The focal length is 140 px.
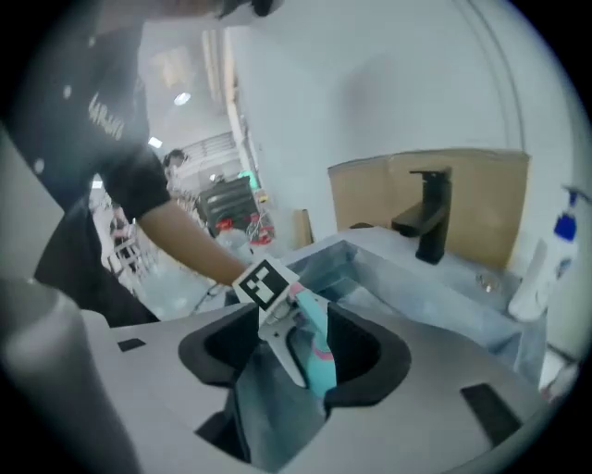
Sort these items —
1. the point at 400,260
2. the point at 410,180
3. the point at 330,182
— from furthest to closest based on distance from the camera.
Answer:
the point at 330,182
the point at 410,180
the point at 400,260

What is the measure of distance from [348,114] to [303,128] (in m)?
0.35

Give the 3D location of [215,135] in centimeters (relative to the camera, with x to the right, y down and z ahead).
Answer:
(-306.9, -392.0, 447.4)

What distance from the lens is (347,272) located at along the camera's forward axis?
1.356ft

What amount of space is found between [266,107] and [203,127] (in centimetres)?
539.6

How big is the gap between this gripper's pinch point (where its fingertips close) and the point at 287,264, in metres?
0.25

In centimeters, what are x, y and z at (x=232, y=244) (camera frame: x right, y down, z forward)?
(-47.6, 8.4, 104.7)

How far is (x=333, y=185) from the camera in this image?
0.60m

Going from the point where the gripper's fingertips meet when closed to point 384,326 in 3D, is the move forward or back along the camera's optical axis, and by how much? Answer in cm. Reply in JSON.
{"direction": "back", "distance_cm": 4.6}

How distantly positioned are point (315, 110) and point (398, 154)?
44.1 centimetres

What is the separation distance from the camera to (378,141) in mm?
325

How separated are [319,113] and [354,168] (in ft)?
1.02

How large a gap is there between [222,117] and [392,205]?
6717mm

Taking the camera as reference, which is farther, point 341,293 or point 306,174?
point 306,174

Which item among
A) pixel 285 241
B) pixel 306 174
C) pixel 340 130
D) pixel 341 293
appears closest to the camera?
pixel 341 293

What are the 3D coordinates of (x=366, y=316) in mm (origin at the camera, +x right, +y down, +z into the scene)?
(46, 51, 75)

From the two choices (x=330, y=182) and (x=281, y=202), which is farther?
(x=281, y=202)

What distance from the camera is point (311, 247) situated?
0.40 meters

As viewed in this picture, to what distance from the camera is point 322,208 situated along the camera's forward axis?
79.6 cm

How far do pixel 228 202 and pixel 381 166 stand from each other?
1216 mm

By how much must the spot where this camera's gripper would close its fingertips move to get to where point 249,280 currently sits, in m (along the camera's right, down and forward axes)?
(-0.060, 0.018, 0.095)

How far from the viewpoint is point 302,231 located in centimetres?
109.6

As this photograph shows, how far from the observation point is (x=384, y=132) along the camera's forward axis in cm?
29.7

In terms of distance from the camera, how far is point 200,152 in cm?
451.6

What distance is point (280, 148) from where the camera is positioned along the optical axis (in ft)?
3.49

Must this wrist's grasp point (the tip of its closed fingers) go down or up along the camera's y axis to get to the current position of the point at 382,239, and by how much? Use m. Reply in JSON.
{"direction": "up", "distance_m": 0.040}

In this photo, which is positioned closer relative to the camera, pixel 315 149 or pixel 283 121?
pixel 315 149
